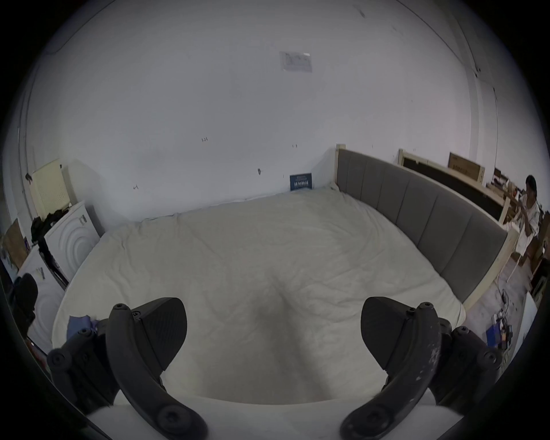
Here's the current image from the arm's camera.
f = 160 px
Verify: the spot at column 335, row 203 has smaller depth from the camera than the spot at column 165, row 239. Return a boolean. Answer: false
Tell me the distance from the viewpoint to the spot at column 278, row 121. No need to be exact. Use a full sentence. Answer: The distance from the camera to the spot at column 278, row 121 is 97 cm.
Which one is less deep in the scene, the spot at column 394, row 299 or the spot at column 338, row 347? Use a full sentence. Answer: In the depth comparison of the spot at column 394, row 299 and the spot at column 338, row 347, the closer one is the spot at column 338, row 347.
what depth is the spot at column 207, row 137 at
No need to be exact. Use a full sentence. Answer: From the lens, the spot at column 207, row 137 is about 92 cm away.
Tell me the distance from the camera to the spot at column 390, row 213. No need to be exact. Use a full sentence. Answer: The spot at column 390, row 213 appears at a camera distance of 67 cm.
